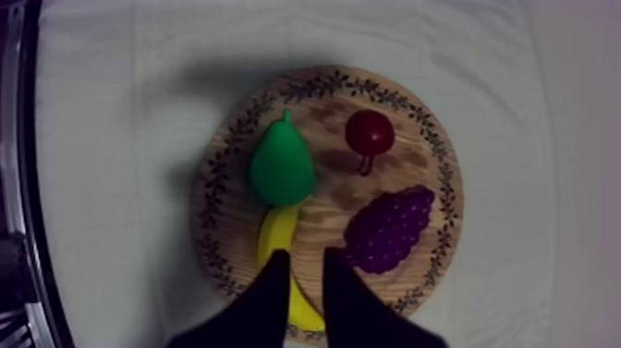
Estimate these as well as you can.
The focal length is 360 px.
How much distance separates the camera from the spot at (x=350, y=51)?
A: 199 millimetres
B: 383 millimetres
B

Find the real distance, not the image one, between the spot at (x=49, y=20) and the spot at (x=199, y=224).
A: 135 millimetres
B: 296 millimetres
B

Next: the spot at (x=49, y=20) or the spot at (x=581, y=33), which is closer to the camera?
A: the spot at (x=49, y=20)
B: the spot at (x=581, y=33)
A

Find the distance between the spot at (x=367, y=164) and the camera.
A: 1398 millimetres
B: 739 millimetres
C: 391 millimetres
C

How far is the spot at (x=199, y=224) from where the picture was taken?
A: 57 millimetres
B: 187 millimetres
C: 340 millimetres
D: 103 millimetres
C

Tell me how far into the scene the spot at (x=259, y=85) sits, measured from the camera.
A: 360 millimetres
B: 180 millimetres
A

